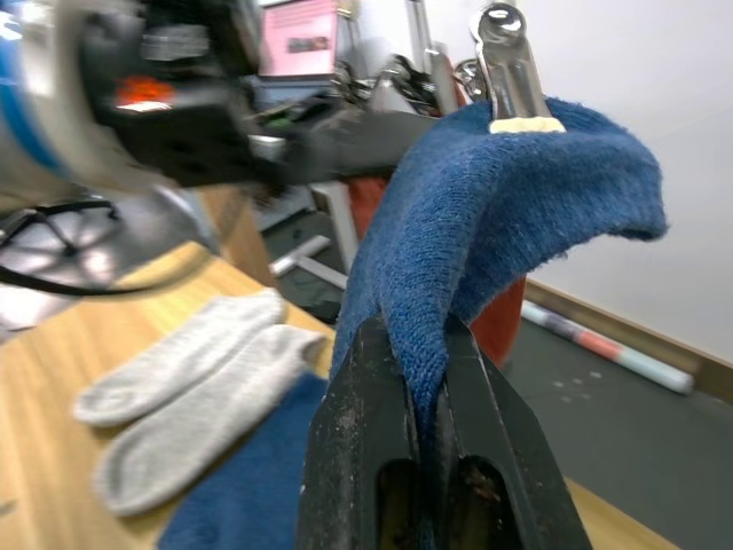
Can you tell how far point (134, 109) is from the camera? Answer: About 13.2 cm
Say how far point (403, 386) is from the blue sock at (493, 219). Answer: About 4.1 cm
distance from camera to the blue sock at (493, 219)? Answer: About 9.1 cm
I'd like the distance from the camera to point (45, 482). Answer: About 32.9 cm
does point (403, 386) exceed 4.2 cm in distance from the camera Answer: Yes
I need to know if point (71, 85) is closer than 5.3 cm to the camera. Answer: No
